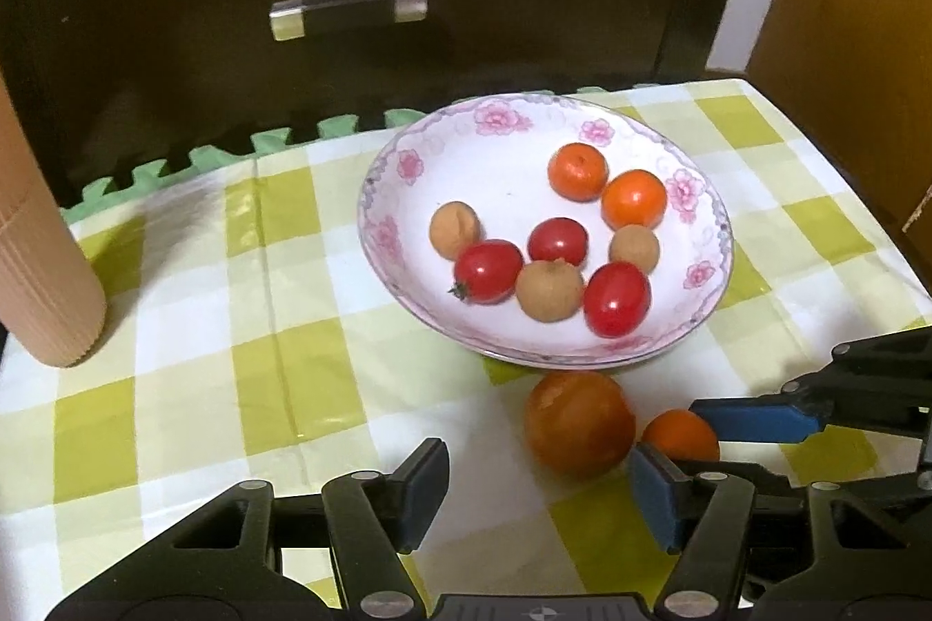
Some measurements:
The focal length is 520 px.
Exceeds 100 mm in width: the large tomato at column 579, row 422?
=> no
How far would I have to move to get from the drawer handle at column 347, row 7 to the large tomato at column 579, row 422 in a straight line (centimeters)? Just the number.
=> 25.3
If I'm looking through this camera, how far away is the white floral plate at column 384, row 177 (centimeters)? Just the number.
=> 24.2
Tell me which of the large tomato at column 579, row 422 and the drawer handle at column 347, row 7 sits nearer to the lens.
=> large tomato
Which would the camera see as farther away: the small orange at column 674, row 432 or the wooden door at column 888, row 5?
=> wooden door
